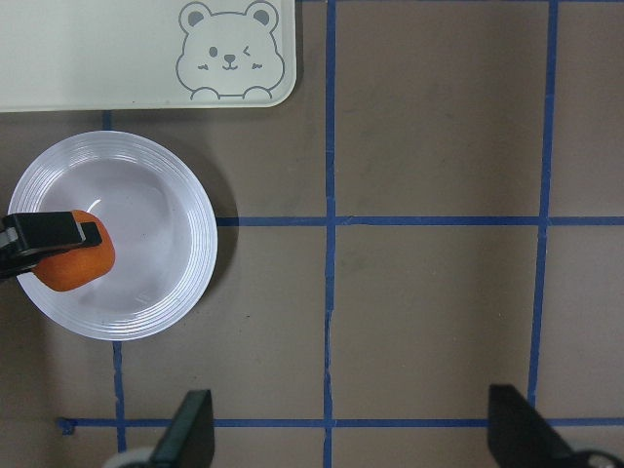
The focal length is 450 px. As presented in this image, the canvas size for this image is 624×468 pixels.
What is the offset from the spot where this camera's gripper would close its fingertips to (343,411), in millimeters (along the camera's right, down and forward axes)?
(19, 152, 367)

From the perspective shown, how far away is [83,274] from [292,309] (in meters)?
0.22

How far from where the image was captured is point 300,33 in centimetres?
47.6

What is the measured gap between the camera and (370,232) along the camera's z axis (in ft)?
1.65

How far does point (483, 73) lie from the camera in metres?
0.48

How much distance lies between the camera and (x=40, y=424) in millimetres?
527

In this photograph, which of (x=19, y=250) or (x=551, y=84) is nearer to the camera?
(x=19, y=250)

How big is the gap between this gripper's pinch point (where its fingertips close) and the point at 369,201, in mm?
354

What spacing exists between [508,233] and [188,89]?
0.38 metres

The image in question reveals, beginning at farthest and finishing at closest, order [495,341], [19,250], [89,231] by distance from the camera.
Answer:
[495,341], [89,231], [19,250]

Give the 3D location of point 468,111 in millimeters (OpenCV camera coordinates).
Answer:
(163, -129, 487)

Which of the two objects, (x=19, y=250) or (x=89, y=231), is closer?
(x=19, y=250)

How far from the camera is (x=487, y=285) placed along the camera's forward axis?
20.07 inches

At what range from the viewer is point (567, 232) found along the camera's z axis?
503 millimetres

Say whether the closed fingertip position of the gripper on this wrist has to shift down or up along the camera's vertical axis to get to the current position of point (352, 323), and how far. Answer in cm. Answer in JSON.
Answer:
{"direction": "down", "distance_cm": 4.5}

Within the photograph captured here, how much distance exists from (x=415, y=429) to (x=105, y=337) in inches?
14.42

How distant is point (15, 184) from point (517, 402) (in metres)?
0.54

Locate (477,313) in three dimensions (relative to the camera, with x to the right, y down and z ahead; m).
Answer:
(0.182, 0.094, 0.514)

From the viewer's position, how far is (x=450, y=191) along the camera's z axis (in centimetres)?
49.7

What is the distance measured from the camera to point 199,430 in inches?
5.08

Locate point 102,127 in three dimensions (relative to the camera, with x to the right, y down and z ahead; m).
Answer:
(-0.233, -0.113, 0.488)

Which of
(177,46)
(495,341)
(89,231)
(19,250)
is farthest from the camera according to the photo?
(495,341)

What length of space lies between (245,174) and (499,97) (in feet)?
0.94

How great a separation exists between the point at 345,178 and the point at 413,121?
96mm

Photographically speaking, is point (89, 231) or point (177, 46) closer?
point (89, 231)

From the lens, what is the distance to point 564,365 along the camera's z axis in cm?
52.2

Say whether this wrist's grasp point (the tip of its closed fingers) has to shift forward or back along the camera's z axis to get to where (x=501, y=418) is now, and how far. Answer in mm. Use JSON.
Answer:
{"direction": "back", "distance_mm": 23}
